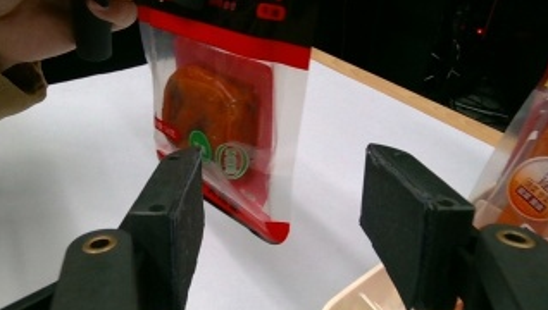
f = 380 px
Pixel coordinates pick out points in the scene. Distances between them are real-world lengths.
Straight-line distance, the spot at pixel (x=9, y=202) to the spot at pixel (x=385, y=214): 14.8 inches.
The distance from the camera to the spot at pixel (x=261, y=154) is 6.5 inches.
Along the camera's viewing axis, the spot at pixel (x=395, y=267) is 3.5 inches out.
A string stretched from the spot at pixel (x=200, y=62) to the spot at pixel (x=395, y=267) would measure 4.9 inches.
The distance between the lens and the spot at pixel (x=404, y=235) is 3.3 inches.
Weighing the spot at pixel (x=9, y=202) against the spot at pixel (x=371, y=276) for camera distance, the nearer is the spot at pixel (x=371, y=276).
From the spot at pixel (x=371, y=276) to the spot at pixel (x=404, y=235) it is 6.3 inches.
